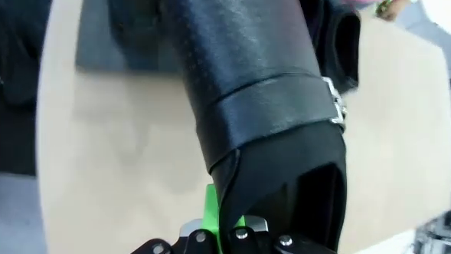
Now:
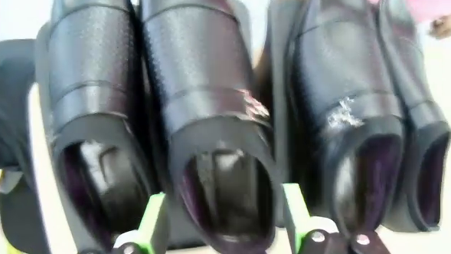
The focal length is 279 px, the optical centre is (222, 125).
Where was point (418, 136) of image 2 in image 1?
[334, 11]
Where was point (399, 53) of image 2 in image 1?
out of view
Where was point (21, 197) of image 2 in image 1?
out of view
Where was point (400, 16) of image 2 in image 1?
out of view
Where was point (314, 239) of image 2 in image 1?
on the gripper
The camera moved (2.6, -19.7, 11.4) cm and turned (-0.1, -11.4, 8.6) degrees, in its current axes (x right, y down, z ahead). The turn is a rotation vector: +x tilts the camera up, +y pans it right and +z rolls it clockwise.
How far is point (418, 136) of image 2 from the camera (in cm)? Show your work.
Same point in image 1: (334, 11)
Lens distortion: too large to triangulate
Estimated depth ≈ 20.4 cm
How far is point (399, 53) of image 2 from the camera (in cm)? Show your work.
Same point in image 1: out of view, so can't triangulate
Estimated depth ≈ 23.6 cm
